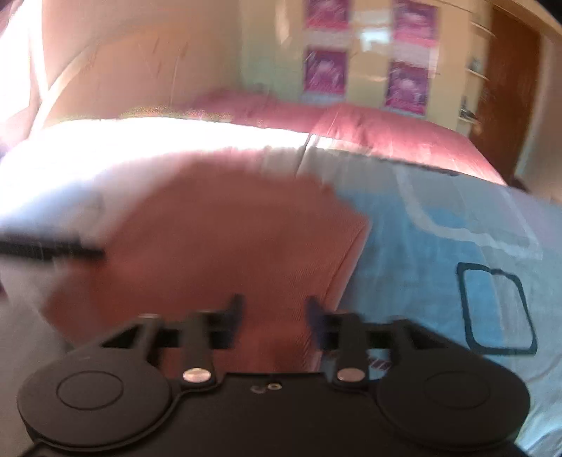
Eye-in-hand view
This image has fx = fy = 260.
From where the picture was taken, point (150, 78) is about 117 cm away.
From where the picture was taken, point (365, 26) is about 162 cm away.
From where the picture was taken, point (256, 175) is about 32 cm away.
